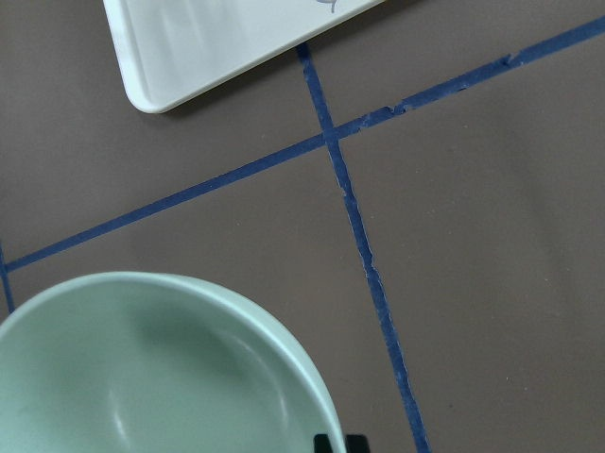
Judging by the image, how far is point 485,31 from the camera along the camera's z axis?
29.7 centimetres

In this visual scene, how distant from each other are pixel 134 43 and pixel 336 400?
363 millimetres

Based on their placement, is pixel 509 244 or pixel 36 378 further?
pixel 509 244

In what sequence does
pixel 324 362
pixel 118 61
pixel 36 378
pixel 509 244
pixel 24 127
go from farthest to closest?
pixel 24 127, pixel 118 61, pixel 324 362, pixel 509 244, pixel 36 378

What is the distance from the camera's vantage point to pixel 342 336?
339mm

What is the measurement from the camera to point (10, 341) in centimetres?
17.9

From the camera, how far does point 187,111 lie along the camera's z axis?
15.33 inches

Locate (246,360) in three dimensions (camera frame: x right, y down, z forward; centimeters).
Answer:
(-2.6, 6.1, 19.6)

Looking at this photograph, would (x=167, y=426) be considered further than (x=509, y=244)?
No

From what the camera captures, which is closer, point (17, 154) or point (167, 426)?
point (167, 426)

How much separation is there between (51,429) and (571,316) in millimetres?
298

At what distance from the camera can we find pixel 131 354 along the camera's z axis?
0.649ft

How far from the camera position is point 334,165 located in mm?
339

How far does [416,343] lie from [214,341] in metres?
0.18

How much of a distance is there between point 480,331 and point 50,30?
497 mm

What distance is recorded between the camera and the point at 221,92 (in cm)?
37.6

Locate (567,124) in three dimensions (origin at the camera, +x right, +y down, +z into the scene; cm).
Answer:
(17.0, -6.5, 28.0)

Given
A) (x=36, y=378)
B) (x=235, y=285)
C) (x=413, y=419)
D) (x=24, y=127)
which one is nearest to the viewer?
(x=36, y=378)

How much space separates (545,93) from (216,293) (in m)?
0.25

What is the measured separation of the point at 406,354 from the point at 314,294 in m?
0.08

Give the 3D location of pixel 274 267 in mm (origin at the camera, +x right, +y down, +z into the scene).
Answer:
(-24, 35, 360)

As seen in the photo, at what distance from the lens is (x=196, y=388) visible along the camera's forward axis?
19.8cm

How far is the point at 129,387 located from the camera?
0.20 metres
